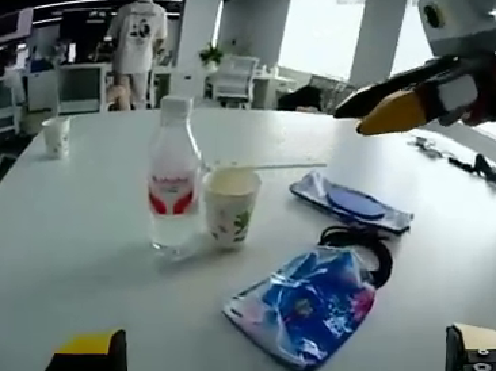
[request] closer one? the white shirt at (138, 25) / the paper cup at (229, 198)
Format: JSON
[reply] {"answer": "paper cup"}
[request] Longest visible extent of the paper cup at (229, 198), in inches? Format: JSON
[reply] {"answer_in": 3.9}
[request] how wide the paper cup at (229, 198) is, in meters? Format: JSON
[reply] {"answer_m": 0.051}
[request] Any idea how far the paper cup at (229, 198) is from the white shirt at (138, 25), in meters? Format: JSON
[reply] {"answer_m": 2.510}
